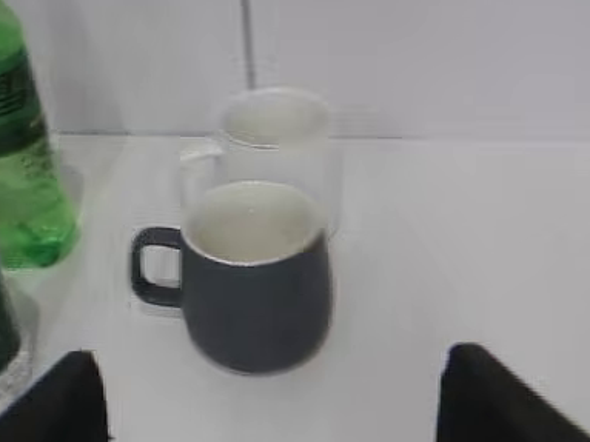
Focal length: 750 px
i need the depth for pixel column 205, row 176
(in cm) Return JSON. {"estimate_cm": 57.1}
More than 80cm between the camera and pixel column 321, row 127? Return JSON. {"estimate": false}
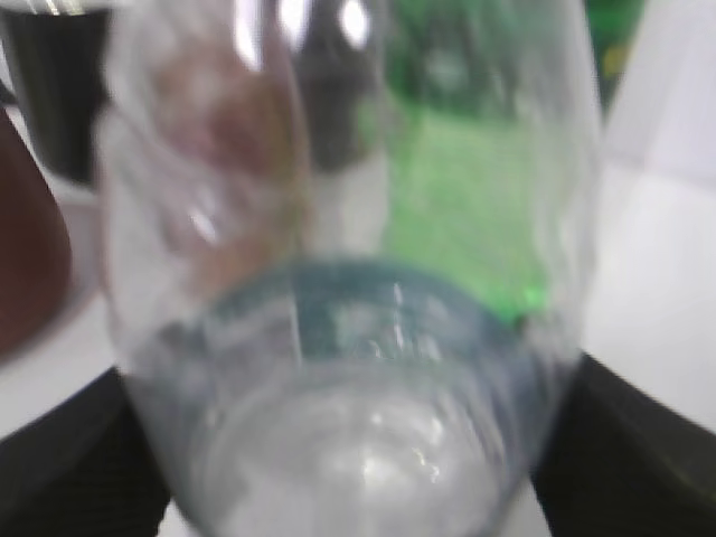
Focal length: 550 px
i need the depth for pixel column 2, row 383
(in cm) Return JSON. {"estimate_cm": 17.5}
More than 4cm between the camera and pixel column 659, row 484? Return JSON. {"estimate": true}
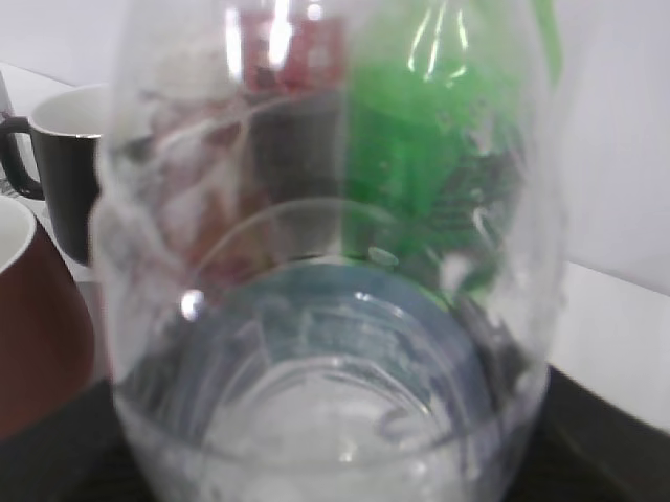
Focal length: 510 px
i need the depth for pixel column 543, row 90
(in cm) Return JSON. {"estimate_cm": 29.4}
More than 30cm between the camera and pixel column 20, row 73? Return JSON. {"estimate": true}
